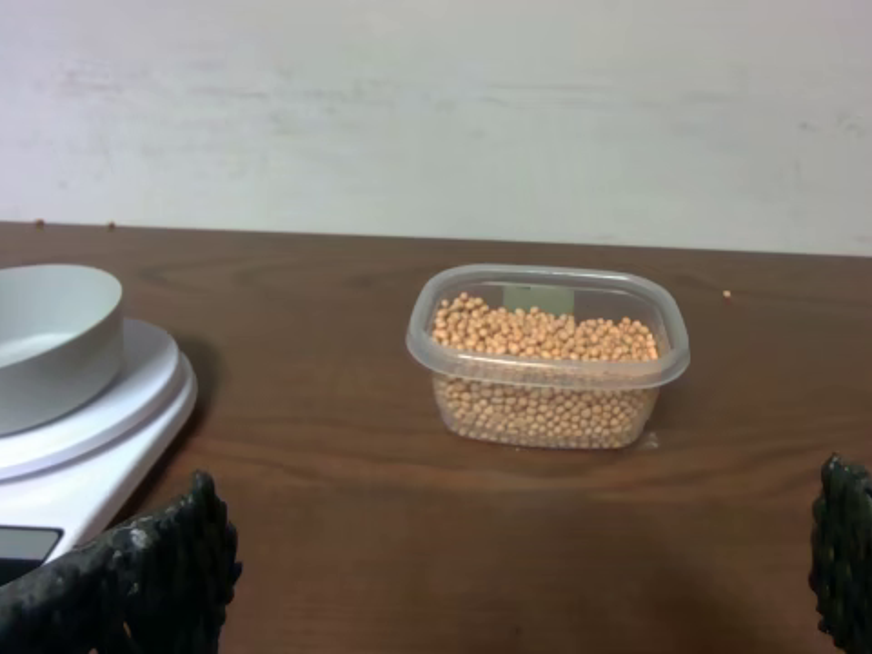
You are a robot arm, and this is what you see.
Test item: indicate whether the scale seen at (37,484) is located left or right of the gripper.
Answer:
Left for the scale seen at (37,484).
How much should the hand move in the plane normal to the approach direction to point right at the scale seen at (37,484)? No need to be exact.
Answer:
Move the gripper 0.23 m left and 0.12 m down.
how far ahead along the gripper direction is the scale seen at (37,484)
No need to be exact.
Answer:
Approximately 0.15 m.
